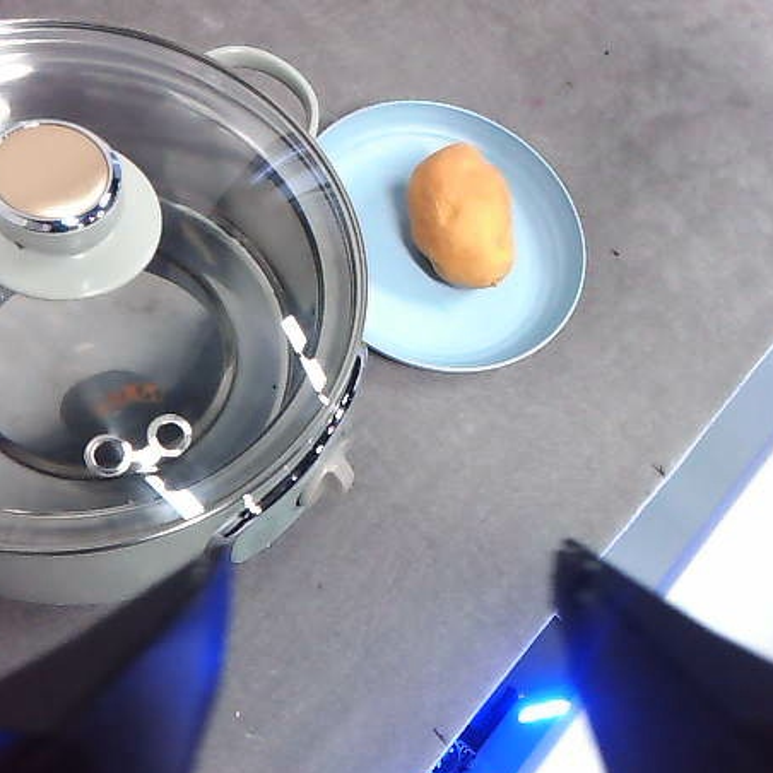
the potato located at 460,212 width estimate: 6.4 centimetres
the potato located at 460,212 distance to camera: 47.1 centimetres
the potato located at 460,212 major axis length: 9.1 centimetres
